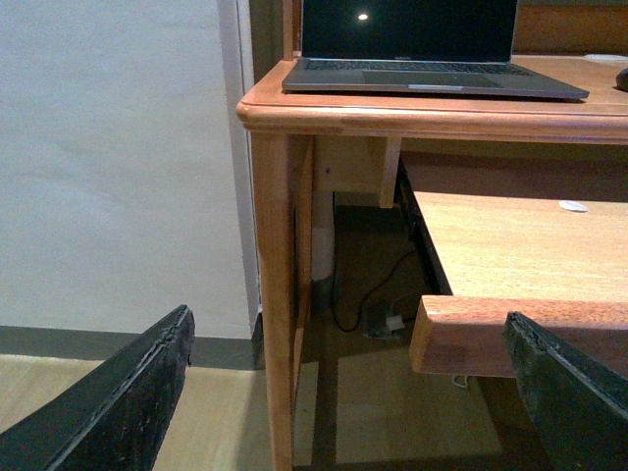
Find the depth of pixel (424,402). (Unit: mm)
919
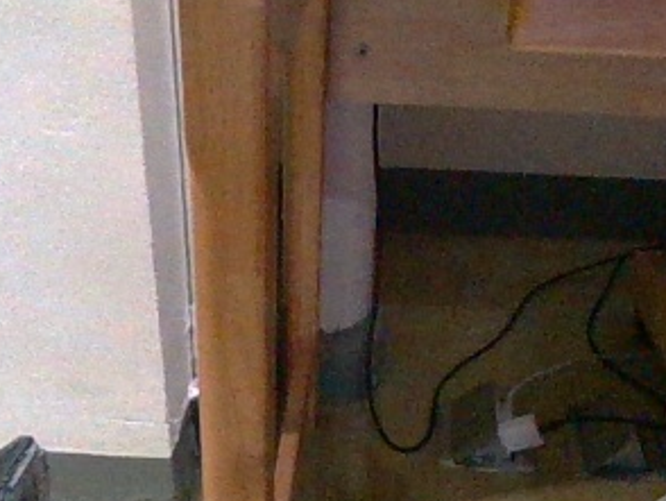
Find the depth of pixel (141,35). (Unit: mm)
682
